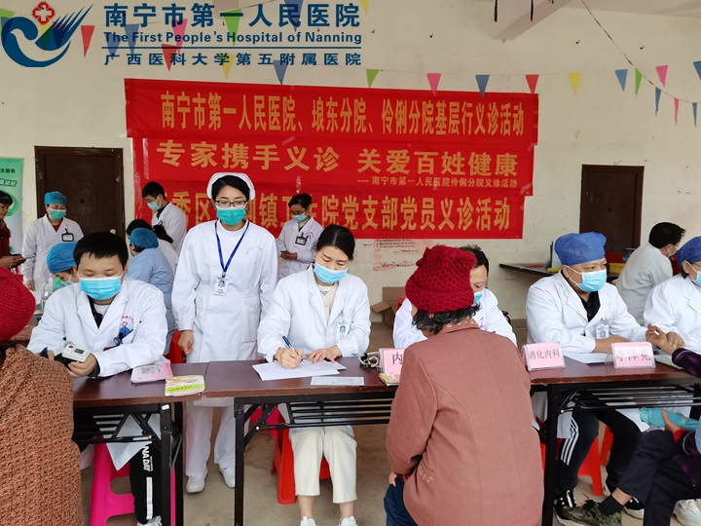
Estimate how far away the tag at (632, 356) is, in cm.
241.6
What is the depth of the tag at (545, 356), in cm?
232.7
